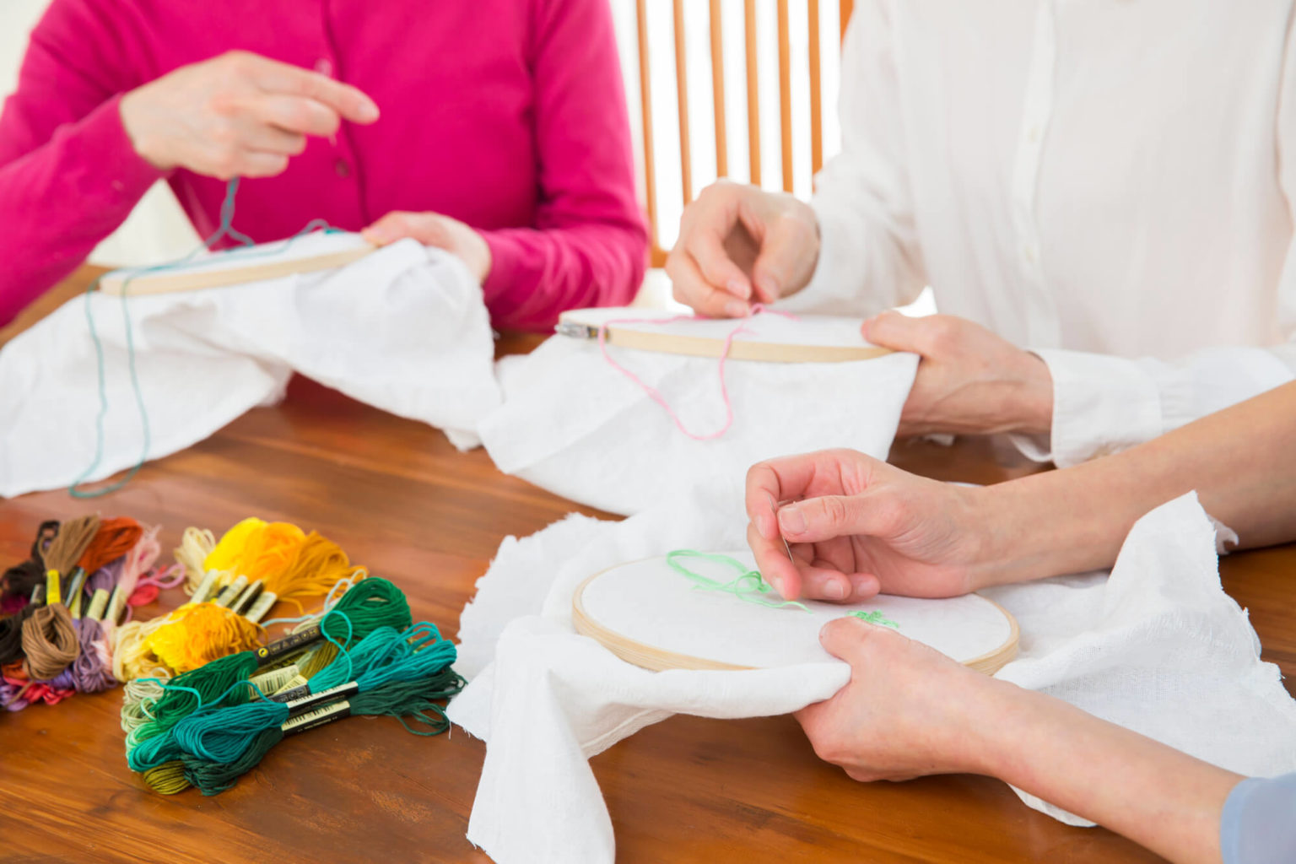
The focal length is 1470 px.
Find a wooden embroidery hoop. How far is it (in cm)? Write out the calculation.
Location: (704, 663)
Edges: (572, 624), (1015, 651)
Apparent span = sqrt((1015 - 572)^2 + (651 - 624)^2) = 444 px
Actual span: about 16.6 cm
Depth = focal length * actual span / apparent span = 1470 * 16.6 / 444 = 55.0 cm
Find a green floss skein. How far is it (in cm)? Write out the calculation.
Location: (259, 716)
Edges: (130, 766), (444, 639)
Apparent span = sqrt((444 - 130)^2 + (766 - 639)^2) = 339 px
Actual span: about 13.1 cm
Depth = focal length * actual span / apparent span = 1470 * 13.1 / 339 = 56.8 cm
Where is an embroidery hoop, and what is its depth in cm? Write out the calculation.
Location: (751, 612)
Edges: (572, 612), (1019, 631)
Apparent span = sqrt((1019 - 572)^2 + (631 - 612)^2) = 447 px
Actual span: about 17.1 cm
Depth = focal length * actual span / apparent span = 1470 * 17.1 / 447 = 56.2 cm
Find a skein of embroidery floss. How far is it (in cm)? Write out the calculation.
Location: (272, 719)
Edges: (132, 766), (454, 655)
Apparent span = sqrt((454 - 132)^2 + (766 - 655)^2) = 341 px
Actual span: about 13.4 cm
Depth = focal length * actual span / apparent span = 1470 * 13.4 / 341 = 57.8 cm
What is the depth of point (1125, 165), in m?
0.873
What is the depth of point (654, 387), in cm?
78.6
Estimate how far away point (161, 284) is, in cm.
87.5
